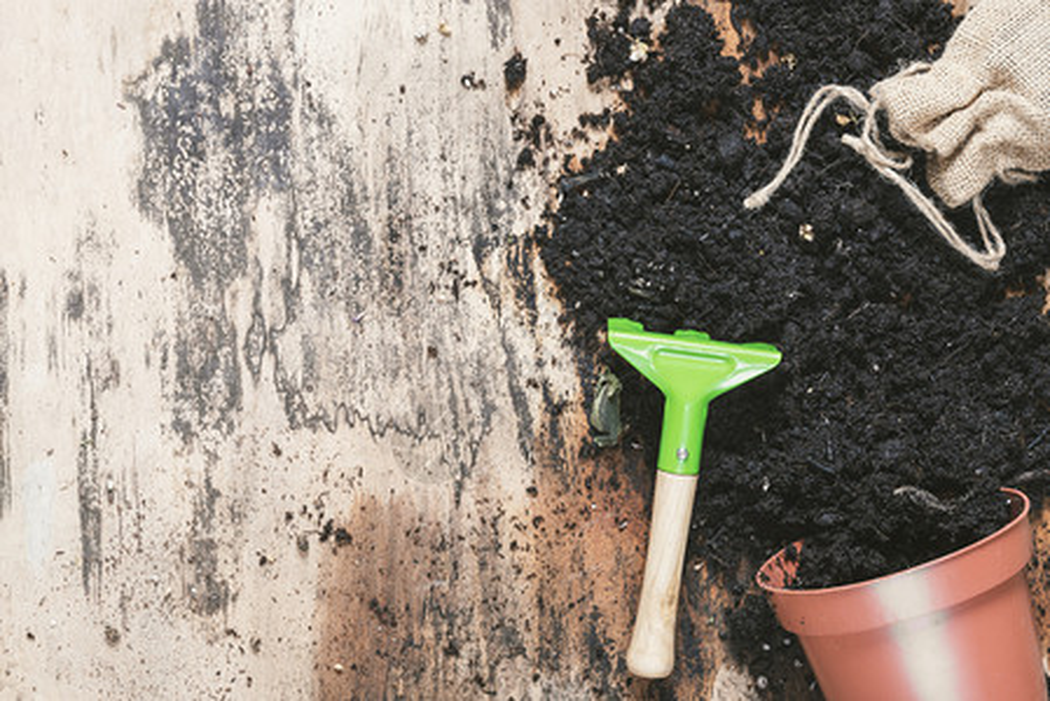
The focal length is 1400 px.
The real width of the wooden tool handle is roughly 1.9cm.
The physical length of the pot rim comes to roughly 14.3cm.
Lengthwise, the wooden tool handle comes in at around 11.0cm.
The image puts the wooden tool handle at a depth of 74.6cm.
